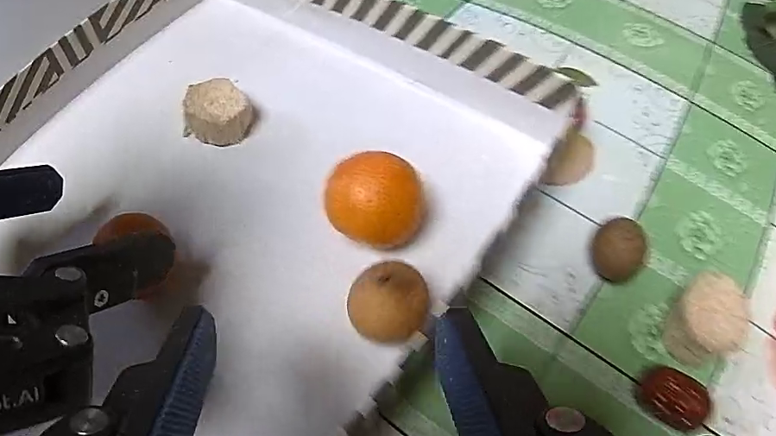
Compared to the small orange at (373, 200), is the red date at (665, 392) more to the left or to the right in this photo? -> right
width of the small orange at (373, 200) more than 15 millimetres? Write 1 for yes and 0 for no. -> 1
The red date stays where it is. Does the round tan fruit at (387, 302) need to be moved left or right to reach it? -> right
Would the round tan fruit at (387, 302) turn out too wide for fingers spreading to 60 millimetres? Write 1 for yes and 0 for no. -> 0
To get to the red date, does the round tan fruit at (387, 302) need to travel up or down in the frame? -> down
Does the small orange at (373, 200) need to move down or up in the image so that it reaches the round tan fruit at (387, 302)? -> down
